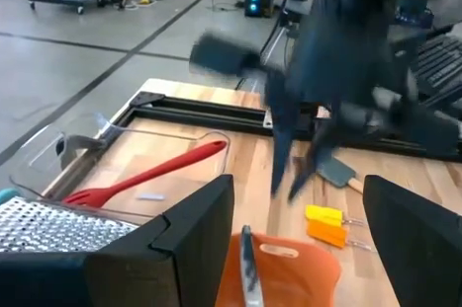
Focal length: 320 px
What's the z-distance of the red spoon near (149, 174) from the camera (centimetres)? 47.8 centimeters
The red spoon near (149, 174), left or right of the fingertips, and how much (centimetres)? left 19.2 centimeters
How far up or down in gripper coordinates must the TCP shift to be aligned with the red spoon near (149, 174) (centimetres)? down 16.7 centimeters
